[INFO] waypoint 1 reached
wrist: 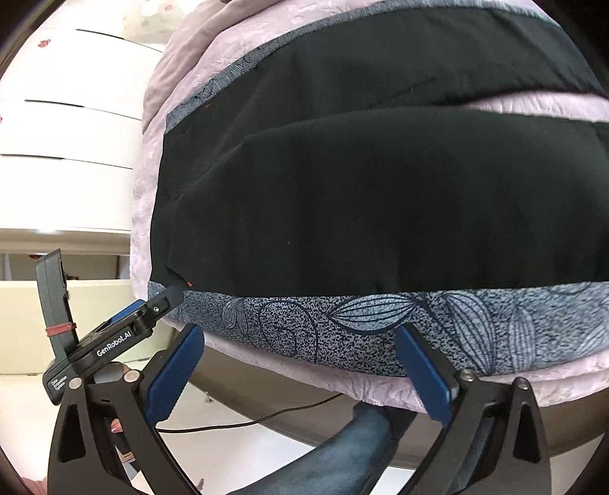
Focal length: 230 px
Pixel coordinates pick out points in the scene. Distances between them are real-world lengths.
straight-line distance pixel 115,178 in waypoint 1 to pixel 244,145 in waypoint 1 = 140 cm.
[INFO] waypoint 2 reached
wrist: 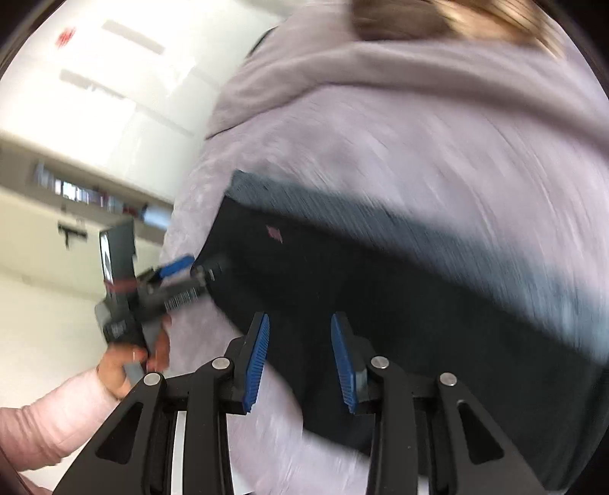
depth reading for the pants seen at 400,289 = 17 cm.
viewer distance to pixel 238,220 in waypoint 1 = 18 cm.
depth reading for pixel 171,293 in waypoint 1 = 18 cm.
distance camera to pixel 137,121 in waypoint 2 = 86 cm.
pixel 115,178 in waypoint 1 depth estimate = 101 cm.
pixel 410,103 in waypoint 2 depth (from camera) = 21 cm.
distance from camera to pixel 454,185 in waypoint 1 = 9 cm.
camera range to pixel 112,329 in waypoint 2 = 19 cm.
